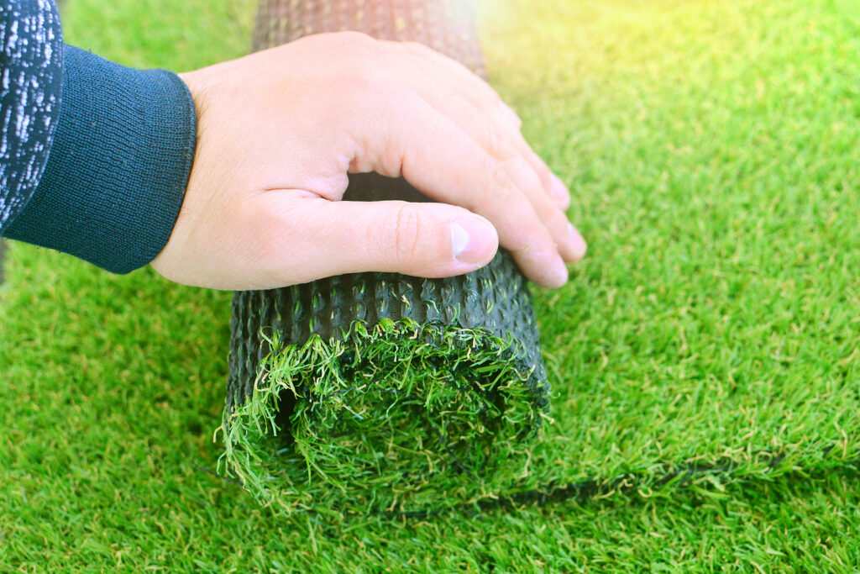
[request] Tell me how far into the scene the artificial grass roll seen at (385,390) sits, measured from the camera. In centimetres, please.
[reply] 31.1 cm
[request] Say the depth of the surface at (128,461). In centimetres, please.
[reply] 36.7 cm
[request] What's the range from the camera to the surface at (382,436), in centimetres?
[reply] 33.5 cm
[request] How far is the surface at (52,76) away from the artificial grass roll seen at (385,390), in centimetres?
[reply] 16.4 cm
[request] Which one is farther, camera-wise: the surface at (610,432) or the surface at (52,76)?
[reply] the surface at (610,432)
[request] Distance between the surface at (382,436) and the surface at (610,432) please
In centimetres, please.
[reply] 10.6 cm
